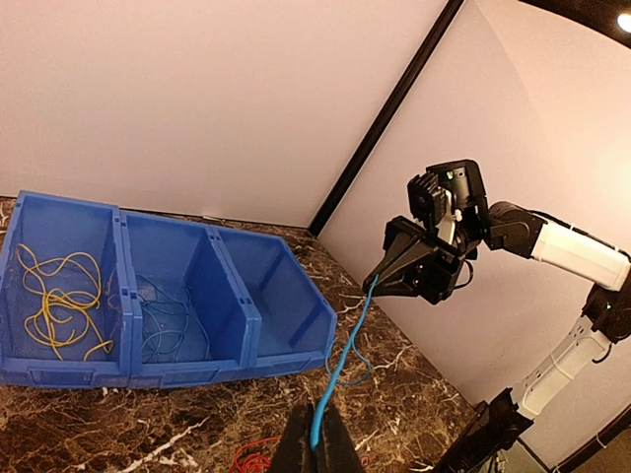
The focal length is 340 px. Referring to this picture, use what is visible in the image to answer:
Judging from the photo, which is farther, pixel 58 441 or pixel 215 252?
pixel 215 252

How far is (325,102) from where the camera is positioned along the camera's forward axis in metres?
0.82

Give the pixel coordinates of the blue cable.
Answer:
(340, 364)

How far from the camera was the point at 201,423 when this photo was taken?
1.178 ft

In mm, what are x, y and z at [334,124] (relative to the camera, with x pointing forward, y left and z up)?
(883, -75, 308)

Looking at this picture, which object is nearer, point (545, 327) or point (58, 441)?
point (58, 441)

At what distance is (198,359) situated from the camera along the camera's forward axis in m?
0.44

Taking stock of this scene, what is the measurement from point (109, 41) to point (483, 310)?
0.97m

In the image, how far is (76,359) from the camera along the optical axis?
12.72 inches

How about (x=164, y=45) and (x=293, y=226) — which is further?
(x=293, y=226)

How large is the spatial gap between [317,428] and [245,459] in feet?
1.16

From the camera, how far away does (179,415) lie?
0.35 metres

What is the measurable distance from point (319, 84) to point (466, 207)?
0.53m

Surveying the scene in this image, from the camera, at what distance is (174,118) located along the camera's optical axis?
2.025 feet

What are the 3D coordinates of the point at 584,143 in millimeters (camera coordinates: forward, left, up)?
(571, -633, 216)

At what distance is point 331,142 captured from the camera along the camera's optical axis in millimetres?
919

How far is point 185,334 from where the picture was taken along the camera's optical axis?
0.46m

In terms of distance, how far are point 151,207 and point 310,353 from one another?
487mm
